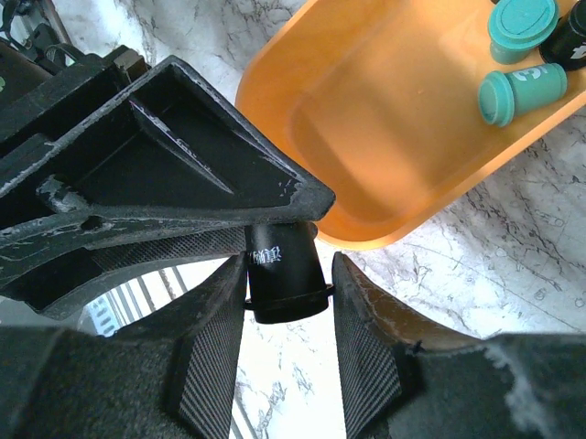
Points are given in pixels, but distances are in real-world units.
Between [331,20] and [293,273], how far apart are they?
0.695 ft

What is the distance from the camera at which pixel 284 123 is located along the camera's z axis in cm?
30.5

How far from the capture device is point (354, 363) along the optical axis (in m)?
0.083

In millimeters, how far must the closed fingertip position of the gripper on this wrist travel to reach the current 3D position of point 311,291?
24

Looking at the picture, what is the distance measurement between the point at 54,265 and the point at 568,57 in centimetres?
30.7

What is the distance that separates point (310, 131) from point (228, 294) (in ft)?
0.745

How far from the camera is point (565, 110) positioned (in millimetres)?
185

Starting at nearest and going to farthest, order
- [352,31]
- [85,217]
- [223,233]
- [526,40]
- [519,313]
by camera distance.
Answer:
[85,217]
[223,233]
[526,40]
[519,313]
[352,31]

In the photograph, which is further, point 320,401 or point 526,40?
point 320,401

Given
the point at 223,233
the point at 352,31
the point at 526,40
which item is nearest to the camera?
the point at 223,233

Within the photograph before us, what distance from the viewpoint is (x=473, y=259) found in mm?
259

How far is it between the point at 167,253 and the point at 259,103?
0.532 feet

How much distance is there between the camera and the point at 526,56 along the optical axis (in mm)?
244

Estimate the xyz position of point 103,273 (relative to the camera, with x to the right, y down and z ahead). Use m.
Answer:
(-0.080, 0.022, 0.149)

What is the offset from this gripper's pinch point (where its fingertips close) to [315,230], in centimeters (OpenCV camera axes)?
(1.5, -1.4, 1.0)

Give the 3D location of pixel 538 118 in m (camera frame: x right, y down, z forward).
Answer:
(0.161, -0.068, 0.235)

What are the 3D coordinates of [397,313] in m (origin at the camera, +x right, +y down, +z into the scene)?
(0.024, 0.022, 0.085)

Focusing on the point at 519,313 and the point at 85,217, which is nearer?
the point at 85,217

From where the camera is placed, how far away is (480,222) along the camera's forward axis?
0.258 meters

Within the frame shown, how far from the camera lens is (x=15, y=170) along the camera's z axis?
0.103 m

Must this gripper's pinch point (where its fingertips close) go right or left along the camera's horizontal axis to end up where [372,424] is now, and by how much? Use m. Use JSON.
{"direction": "right", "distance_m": 0.022}

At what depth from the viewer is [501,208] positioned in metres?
0.253

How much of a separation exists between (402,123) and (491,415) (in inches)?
10.60

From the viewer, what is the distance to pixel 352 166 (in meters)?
0.290

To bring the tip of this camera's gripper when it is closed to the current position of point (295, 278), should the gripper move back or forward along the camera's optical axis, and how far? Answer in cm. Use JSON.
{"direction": "back", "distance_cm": 2.1}

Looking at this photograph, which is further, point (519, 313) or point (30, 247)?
point (519, 313)

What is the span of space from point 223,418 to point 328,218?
18.6 cm
